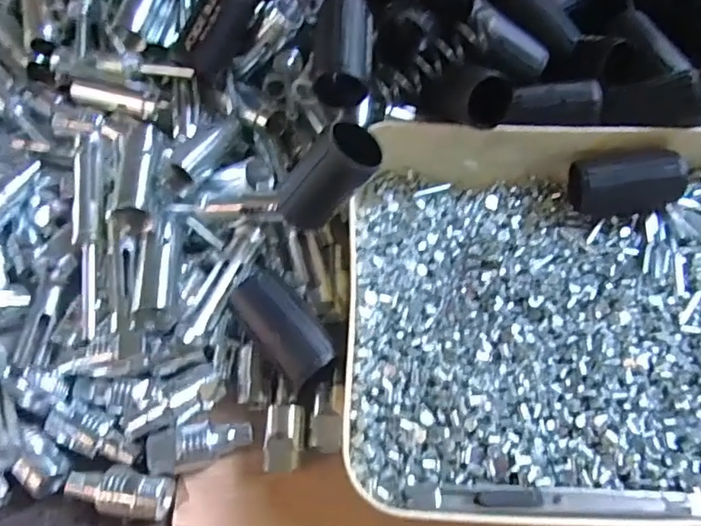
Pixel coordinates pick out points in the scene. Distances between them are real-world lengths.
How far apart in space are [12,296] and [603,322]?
1.092 ft

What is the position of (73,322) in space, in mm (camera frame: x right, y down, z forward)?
(-157, 34, 330)

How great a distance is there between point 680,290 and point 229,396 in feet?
0.856

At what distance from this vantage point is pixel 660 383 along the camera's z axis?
294 mm

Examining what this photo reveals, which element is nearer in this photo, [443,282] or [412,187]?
[443,282]

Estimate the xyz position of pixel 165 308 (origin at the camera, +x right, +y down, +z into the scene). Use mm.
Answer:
(-100, 24, 314)

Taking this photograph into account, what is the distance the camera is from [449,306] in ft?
1.059

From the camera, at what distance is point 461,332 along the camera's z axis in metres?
0.307

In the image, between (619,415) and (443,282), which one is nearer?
(619,415)

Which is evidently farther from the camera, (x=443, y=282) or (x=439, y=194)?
(x=439, y=194)

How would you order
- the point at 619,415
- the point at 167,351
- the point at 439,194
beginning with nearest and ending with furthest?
the point at 619,415, the point at 167,351, the point at 439,194

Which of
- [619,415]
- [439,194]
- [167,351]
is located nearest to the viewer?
[619,415]

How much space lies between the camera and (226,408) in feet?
1.023

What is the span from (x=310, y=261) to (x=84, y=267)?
0.130 metres

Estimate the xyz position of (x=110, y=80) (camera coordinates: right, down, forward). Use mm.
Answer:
(-166, -127, 399)

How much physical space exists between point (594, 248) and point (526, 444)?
14.0 centimetres

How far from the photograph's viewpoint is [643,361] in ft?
0.987

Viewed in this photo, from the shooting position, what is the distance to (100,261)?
0.335m

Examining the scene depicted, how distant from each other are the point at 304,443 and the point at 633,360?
0.177 m

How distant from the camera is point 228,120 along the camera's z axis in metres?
0.377

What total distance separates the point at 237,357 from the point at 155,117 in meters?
0.176

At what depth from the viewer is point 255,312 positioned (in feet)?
0.967

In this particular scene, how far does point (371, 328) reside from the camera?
306 mm
